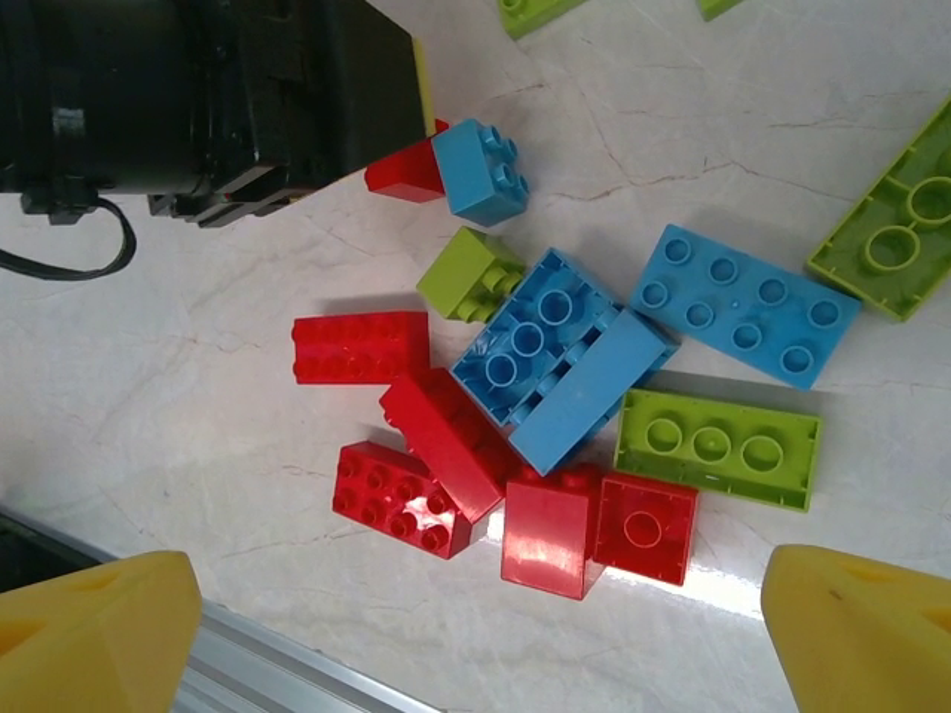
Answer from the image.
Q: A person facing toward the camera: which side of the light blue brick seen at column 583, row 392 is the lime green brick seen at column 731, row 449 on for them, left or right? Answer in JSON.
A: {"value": "left"}
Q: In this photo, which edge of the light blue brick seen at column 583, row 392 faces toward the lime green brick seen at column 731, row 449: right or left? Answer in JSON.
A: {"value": "right"}
